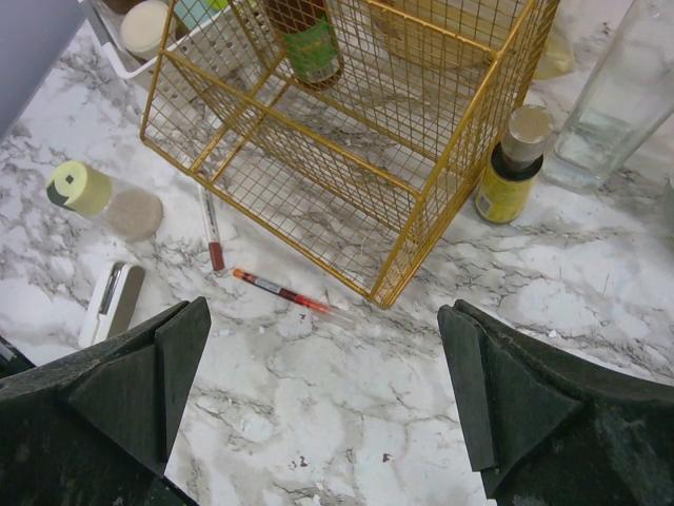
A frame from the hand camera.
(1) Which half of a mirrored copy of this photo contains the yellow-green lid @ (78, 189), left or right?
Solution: right
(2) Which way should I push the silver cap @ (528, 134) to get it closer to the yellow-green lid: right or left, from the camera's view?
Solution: left
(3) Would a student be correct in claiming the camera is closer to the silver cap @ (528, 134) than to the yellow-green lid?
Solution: yes
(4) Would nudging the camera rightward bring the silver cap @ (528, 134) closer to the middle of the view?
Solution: yes
